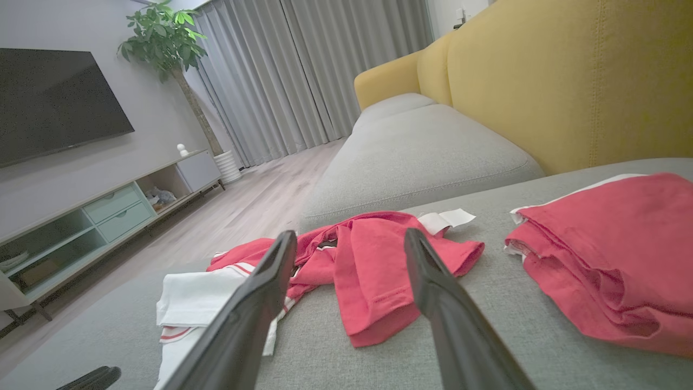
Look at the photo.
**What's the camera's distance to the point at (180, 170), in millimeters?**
2480

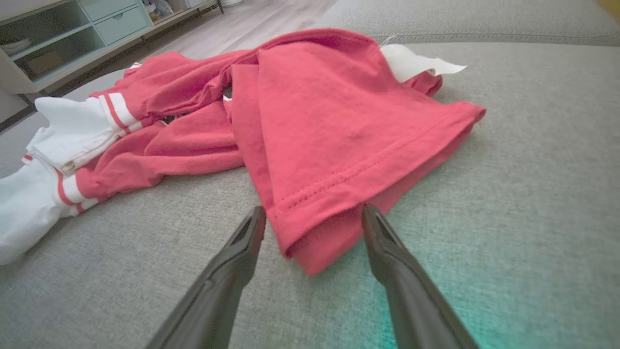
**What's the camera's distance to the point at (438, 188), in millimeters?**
123

